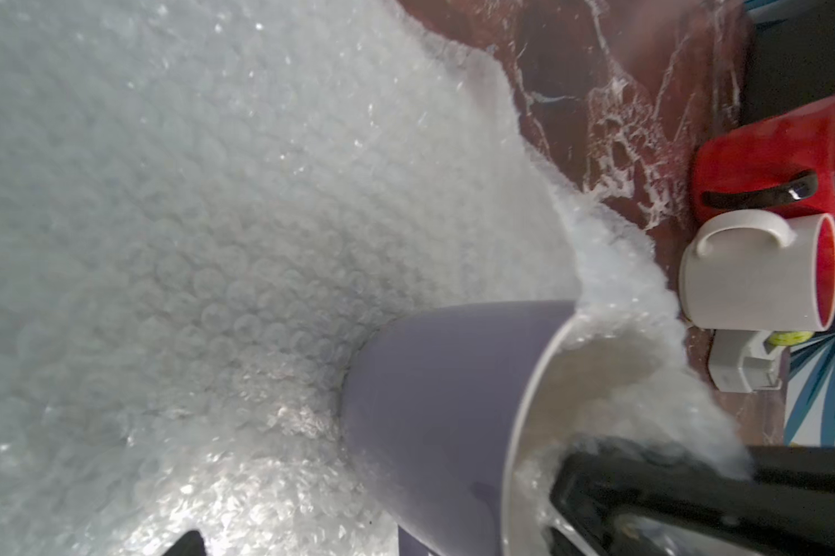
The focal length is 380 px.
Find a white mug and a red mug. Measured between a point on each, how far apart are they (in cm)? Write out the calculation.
White mug: at (758, 274), depth ≈ 29.3 cm
Red mug: at (780, 167), depth ≈ 28.9 cm
Difference in the image plane ≈ 7.8 cm
Depth difference = 29.3 − 28.9 = 0.4 cm
Total distance = √(difference in the image plane² + depth difference²) = √(7.8² + 0.4²) = 7.8 cm
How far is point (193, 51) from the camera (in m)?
0.114
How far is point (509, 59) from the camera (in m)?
0.215
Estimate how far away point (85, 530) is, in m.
0.107
